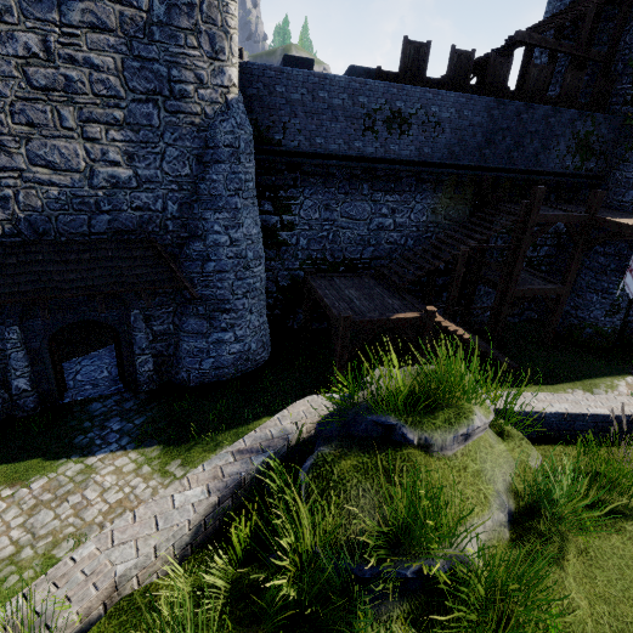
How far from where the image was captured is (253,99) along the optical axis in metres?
12.6

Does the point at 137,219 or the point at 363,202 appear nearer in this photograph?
the point at 137,219

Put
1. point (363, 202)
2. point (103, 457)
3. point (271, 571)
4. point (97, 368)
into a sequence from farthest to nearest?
point (363, 202)
point (97, 368)
point (103, 457)
point (271, 571)

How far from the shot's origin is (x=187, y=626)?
3.26 metres

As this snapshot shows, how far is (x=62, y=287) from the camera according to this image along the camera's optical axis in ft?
34.6

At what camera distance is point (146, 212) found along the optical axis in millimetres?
11406

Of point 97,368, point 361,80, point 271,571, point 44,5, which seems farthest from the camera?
point 97,368

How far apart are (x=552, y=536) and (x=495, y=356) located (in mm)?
11566

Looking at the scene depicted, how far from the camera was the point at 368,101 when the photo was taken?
13663mm

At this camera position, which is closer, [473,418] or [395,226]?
[473,418]

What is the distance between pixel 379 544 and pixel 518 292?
584 inches

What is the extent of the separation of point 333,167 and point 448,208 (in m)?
5.98

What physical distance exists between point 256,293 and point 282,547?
34.0 ft

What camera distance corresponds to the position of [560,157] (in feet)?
55.8

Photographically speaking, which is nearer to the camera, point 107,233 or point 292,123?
point 107,233

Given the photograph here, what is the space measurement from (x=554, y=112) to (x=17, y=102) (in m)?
18.9

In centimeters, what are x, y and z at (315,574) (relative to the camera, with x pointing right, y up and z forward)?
(0, -211, 332)

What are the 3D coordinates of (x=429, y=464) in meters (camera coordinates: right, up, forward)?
(1.19, -1.53, 4.11)

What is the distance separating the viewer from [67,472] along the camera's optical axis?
10.4m

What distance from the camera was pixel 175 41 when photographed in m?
9.94

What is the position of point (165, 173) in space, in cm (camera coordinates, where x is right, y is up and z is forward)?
(-434, 418, 1118)

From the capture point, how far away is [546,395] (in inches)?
257

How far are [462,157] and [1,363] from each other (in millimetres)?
17546
